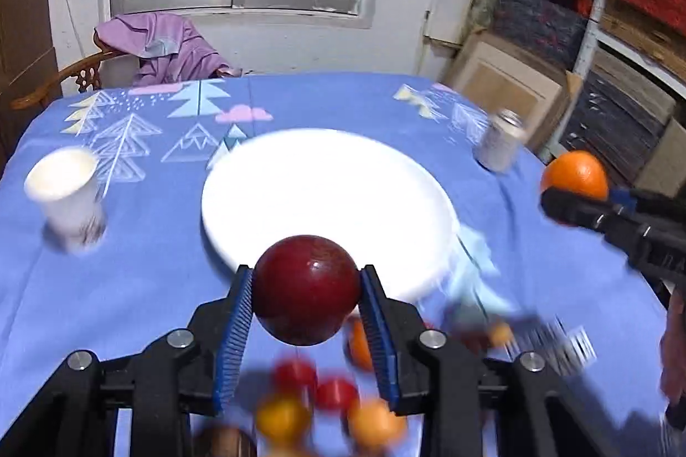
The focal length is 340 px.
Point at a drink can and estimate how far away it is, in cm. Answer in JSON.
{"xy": [499, 145], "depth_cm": 44.9}
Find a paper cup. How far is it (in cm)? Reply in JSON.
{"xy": [68, 219], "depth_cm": 24.7}
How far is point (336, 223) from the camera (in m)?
0.348
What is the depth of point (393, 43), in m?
1.472
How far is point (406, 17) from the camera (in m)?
1.390
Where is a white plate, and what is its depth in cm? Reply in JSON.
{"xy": [342, 187], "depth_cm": 39.3}
